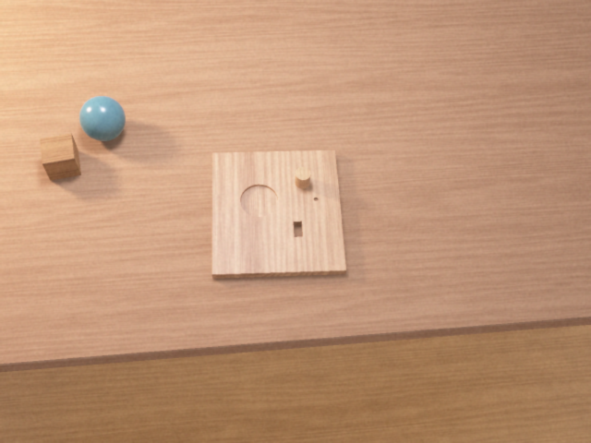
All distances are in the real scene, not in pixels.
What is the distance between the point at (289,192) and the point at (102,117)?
11.4in
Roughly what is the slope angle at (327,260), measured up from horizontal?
0°
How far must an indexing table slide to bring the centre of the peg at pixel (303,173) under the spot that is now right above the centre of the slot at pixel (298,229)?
3.0in
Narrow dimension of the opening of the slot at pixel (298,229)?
0.5in
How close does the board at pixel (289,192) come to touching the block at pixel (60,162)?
7.6in
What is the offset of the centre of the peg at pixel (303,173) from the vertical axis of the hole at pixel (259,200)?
2.7in
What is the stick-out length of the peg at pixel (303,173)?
1.0in
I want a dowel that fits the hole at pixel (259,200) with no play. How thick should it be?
2.1in
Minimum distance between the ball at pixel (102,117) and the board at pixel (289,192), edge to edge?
5.4in
